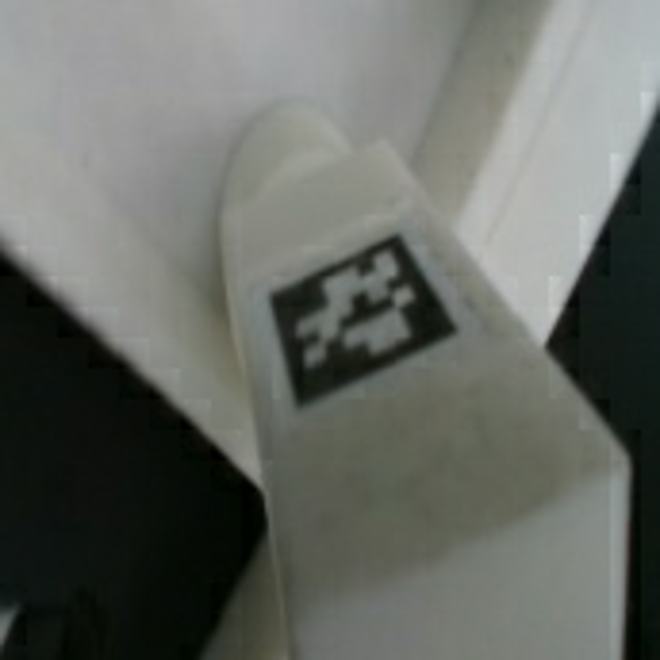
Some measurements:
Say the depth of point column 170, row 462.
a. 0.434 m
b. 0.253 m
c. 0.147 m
c.
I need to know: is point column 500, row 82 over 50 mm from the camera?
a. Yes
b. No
a.
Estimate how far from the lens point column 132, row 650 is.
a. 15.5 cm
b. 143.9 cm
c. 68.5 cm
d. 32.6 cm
a.
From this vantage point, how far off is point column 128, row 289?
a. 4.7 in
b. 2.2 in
a.
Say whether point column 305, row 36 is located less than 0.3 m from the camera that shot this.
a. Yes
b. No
a.
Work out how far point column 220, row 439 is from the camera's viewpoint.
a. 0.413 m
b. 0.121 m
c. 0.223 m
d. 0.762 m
b.
